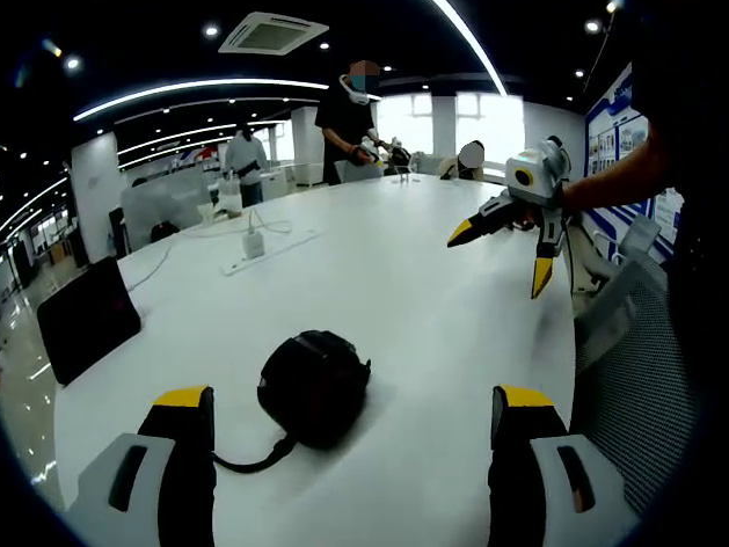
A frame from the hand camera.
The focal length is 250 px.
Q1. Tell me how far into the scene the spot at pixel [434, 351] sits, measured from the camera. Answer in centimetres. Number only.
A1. 27.0

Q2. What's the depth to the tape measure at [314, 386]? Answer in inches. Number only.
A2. 5.8

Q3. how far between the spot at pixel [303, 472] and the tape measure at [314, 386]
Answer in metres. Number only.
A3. 0.092

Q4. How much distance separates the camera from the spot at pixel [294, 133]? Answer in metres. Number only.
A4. 5.447

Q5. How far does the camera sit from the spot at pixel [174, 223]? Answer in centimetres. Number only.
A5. 86.2

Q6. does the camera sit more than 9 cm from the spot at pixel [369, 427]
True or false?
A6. True

